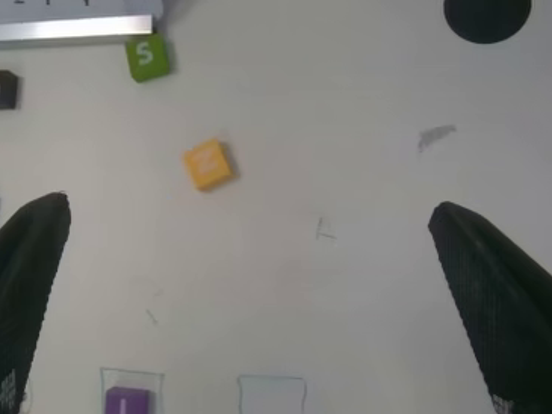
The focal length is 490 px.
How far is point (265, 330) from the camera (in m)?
0.37
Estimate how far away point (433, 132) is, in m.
0.36
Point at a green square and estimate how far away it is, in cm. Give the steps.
Pixel: (145, 47)
Opposite edges: (144, 37), (151, 77)
Apparent span = √((151 − 144)² + (77 − 37)²) = 41 px
Actual span ≈ 3.2 cm
Depth = focal length × actual span / apparent span = 490 × 3.2 / 41 = 38.2 cm
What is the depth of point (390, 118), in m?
0.36
